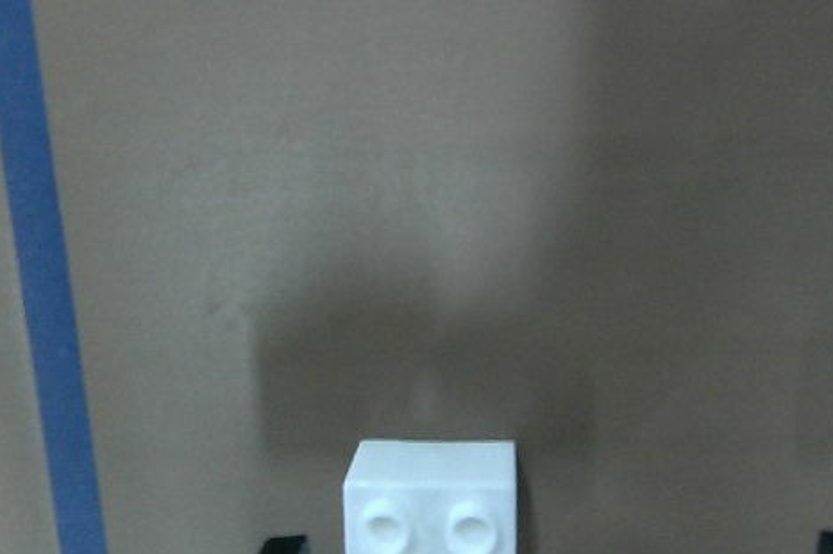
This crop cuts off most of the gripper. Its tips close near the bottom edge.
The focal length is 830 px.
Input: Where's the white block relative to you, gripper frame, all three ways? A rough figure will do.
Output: left 26 millimeters, up 9 millimeters, back 3 millimeters
